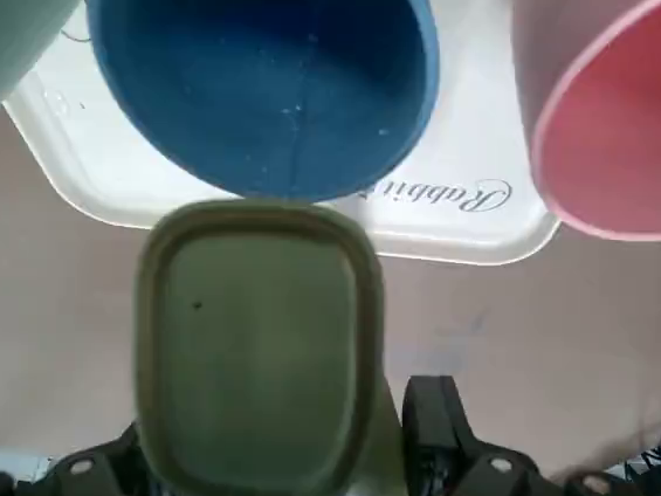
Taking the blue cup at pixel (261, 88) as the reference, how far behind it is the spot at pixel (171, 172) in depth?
12 centimeters
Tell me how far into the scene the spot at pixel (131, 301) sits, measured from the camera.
40 centimeters
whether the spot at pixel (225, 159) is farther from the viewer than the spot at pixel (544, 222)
Nope
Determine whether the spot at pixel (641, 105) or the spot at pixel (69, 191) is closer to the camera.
The spot at pixel (641, 105)
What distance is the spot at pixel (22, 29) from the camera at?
13 centimeters
